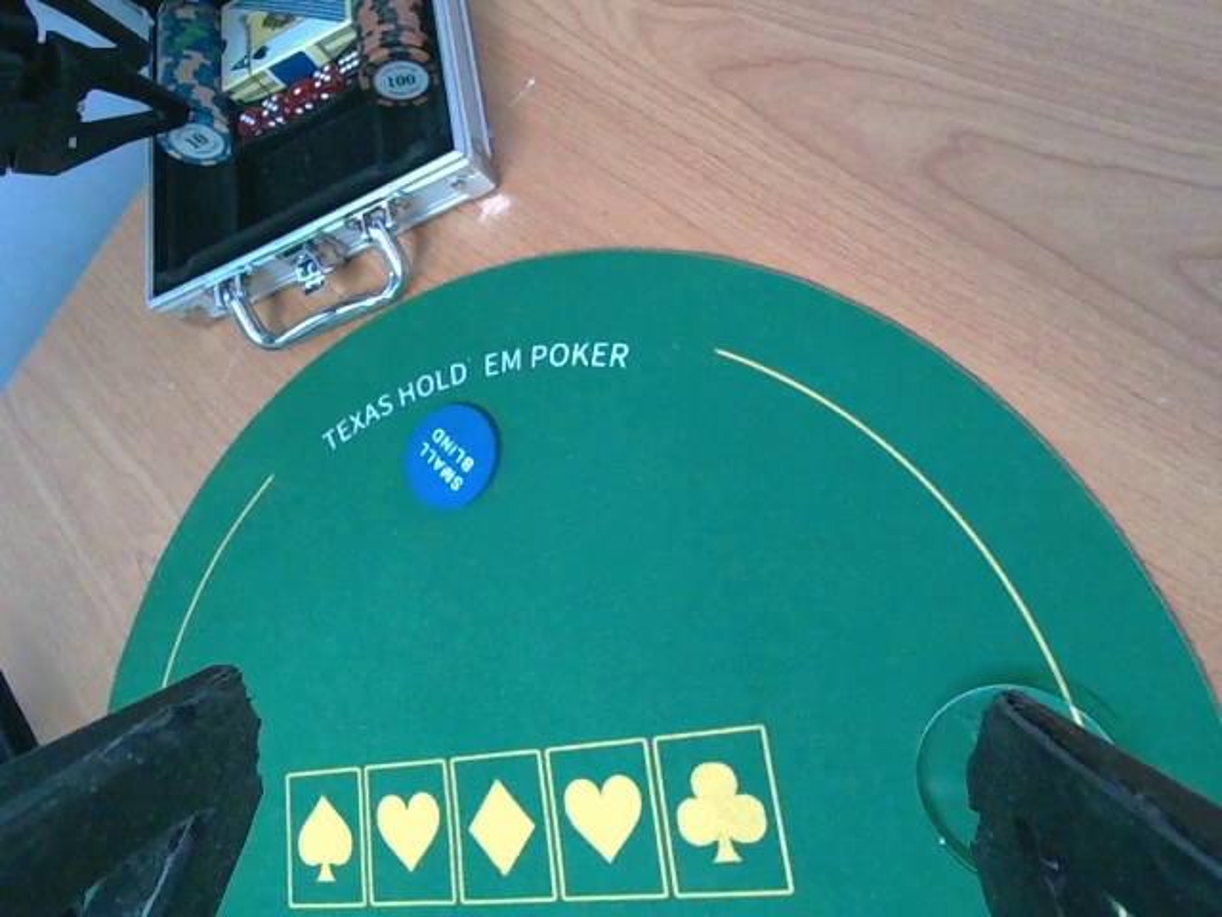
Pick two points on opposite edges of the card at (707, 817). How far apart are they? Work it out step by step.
Real size ≈ 4.2 cm
Opposite edges: (665, 824), (779, 807)
Apparent size = √((779 - 665)² + (824 - 807)²) = 115 px
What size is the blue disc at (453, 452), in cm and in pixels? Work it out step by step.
Real size ≈ 4.7 cm
Opposite edges: (453, 405), (453, 509)
Apparent size = 509 - 405 = 104 px
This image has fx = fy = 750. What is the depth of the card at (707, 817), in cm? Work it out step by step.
Depth = focal length · real size / apparent size = 750 · 4.2 / 115 = 27.4 cm
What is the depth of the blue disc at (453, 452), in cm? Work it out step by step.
Depth = focal length · real size / apparent size = 750 · 4.7 / 104 = 33.9 cm
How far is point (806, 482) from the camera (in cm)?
27.9
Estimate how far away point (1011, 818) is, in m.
0.089
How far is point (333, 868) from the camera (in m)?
0.323
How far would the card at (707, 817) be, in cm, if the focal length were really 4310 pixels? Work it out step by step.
Depth = focal length · real size / apparent size = 4310 · 4.2 / 115 = 157.4 cm
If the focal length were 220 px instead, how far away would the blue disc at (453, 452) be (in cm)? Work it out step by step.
Depth = focal length · real size / apparent size = 220 · 4.7 / 104 = 9.9 cm
